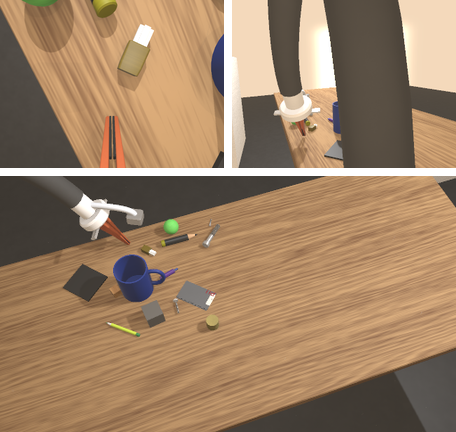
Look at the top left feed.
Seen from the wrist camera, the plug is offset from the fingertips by 0.7 inches to the right.
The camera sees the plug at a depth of 3.4 inches.
